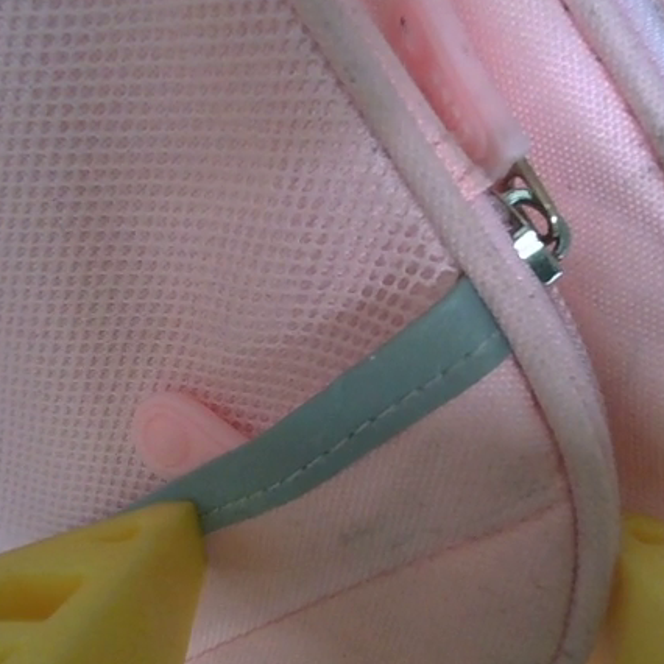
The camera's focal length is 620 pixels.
(1) Which gripper-frame move puts the fingers right at the zipper slider @ 426,31?
(1) 0.00 m to the right, 0.07 m up and 0.01 m forward
(2) 0.00 m to the right, 0.07 m down and 0.01 m forward
Solution: (1) 0.00 m to the right, 0.07 m up and 0.01 m forward
